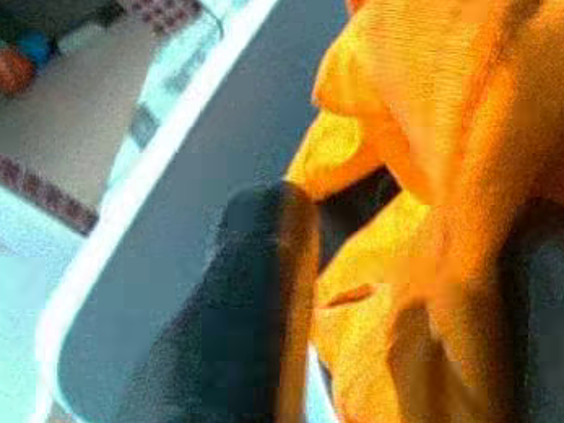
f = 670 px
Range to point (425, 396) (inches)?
3.6 inches.
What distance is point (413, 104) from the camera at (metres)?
0.087 metres.
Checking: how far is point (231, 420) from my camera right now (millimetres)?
60 millimetres.
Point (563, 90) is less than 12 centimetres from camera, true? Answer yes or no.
Yes.
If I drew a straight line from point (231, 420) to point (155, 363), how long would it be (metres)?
0.011 metres.
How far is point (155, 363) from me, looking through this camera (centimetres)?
6.6 centimetres.
